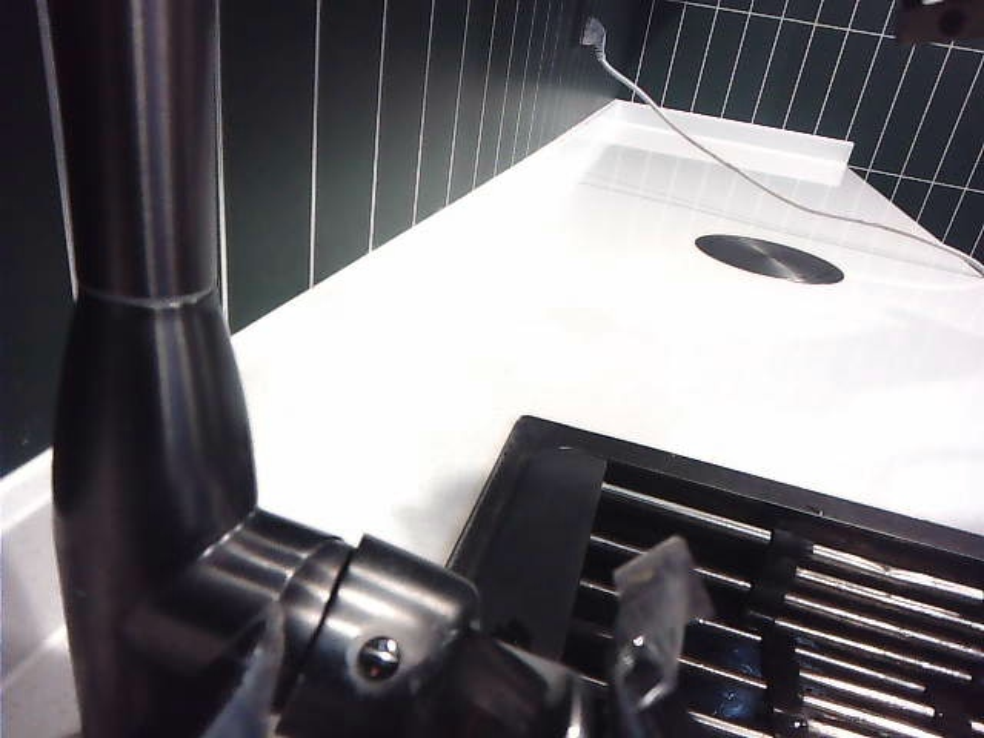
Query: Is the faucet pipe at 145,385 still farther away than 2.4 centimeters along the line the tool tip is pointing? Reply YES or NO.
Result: YES.
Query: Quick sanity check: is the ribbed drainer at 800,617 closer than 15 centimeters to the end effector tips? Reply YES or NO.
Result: NO.
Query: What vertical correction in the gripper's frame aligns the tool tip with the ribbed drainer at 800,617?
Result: Down by 20.1 centimeters.
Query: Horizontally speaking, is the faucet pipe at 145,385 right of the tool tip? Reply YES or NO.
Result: NO.
